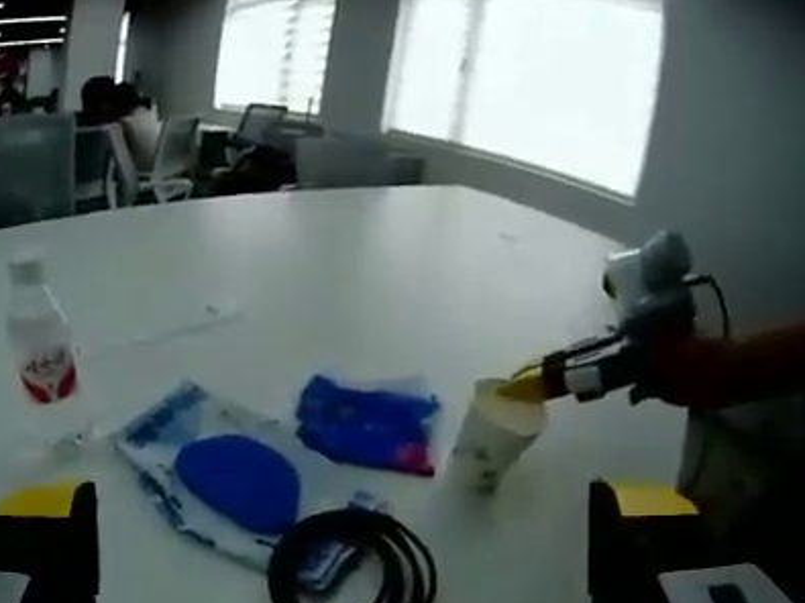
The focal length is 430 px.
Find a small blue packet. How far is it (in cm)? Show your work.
Pixel: (376, 426)
Endpoints: (299, 416), (431, 428)
Size in pixels = sqrt((431 - 299)**2 + (428 - 416)**2) = 133 px
Actual size ~ 12.2 cm
Distance from the camera = focal length * actual size / size in pixels = 430 * 12.2 / 133 = 39.4 cm
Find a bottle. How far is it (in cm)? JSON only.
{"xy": [37, 320], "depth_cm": 24.7}
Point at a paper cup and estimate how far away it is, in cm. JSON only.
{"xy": [498, 428], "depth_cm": 31.0}
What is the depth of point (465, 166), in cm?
264.4
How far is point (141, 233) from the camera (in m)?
0.80
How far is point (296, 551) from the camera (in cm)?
25.2
